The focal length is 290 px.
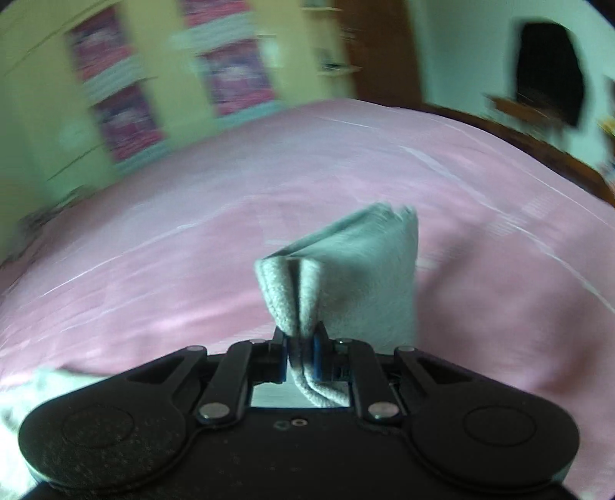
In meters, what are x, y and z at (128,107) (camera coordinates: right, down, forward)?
(-1.077, -0.966, 1.350)

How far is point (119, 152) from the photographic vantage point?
1.489 metres

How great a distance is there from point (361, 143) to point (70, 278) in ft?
2.350

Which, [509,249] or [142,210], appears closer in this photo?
[509,249]

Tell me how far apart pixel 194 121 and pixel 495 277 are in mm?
1811

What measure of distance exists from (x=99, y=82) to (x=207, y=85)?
0.728 m

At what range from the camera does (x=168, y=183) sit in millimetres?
732

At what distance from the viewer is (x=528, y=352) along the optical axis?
0.592ft

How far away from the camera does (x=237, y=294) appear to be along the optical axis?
0.332m

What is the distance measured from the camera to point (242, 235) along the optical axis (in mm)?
422

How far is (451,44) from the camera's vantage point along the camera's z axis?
66.98 inches

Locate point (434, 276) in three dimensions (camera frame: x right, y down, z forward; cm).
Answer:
(13.5, 1.3, 27.3)

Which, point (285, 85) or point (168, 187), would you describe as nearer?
point (168, 187)

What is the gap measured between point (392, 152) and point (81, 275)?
2.270 feet

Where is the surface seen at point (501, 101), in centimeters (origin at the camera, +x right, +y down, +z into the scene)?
(120.1, -97.9, 121.4)

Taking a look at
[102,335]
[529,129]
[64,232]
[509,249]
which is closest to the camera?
[509,249]

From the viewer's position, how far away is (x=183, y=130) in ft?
5.136

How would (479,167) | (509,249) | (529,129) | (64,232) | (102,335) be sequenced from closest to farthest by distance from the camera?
(509,249) < (102,335) < (479,167) < (64,232) < (529,129)

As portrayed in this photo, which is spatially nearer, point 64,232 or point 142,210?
point 142,210

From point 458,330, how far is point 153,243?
1.634 feet

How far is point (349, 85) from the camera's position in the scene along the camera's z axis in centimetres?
209.9

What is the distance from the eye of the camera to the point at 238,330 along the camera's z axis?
283mm

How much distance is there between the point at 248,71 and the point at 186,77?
38.7cm
